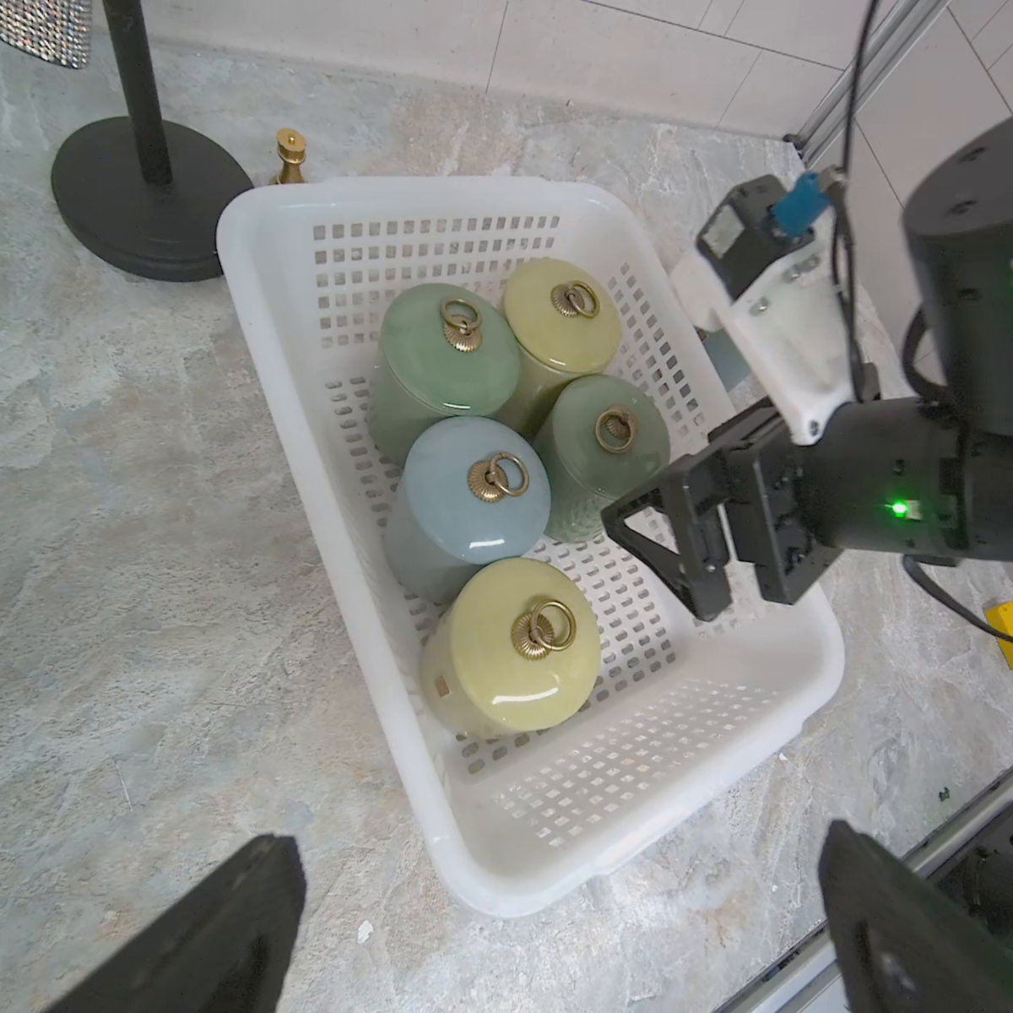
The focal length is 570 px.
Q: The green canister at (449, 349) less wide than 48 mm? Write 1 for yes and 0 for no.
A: 0
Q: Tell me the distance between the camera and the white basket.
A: 292 mm
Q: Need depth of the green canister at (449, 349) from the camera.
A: 314 mm
